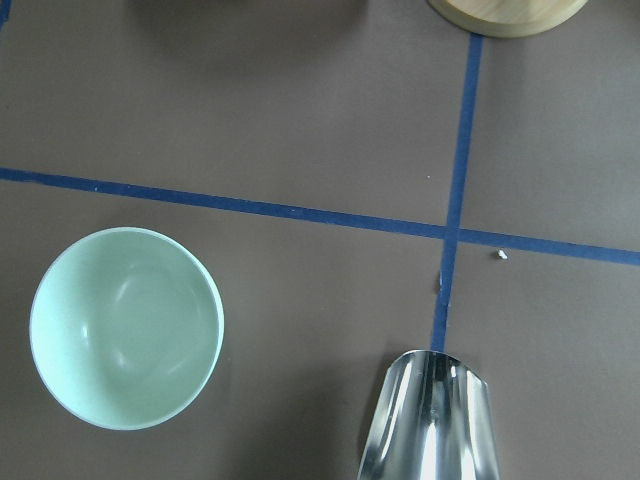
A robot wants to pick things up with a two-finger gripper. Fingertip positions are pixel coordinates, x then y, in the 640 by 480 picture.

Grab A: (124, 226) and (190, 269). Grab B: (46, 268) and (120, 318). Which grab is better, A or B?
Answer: B

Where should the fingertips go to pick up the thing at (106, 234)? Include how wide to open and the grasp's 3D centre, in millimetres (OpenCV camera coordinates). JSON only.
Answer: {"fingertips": [[145, 324], [167, 429]], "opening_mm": 82, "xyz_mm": [-127, 106, 357]}

